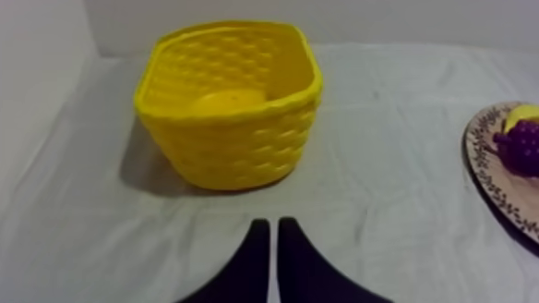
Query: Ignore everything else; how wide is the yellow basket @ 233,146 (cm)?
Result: Approx. 17.4 centimeters.
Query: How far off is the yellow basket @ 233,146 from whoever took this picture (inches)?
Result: Approx. 12.9 inches.
